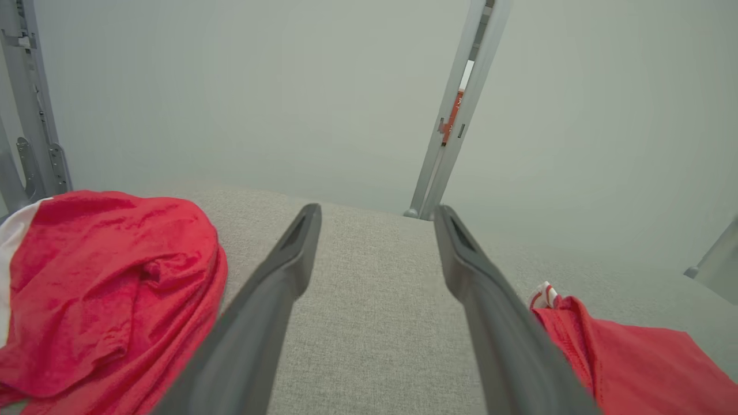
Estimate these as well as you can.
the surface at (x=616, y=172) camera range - 759 millimeters.
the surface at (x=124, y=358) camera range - 176 millimeters.
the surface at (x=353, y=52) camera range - 642 millimeters.
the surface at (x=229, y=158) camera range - 754 millimeters.
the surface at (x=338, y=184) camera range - 787 millimeters.
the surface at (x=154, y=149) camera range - 742 millimeters.
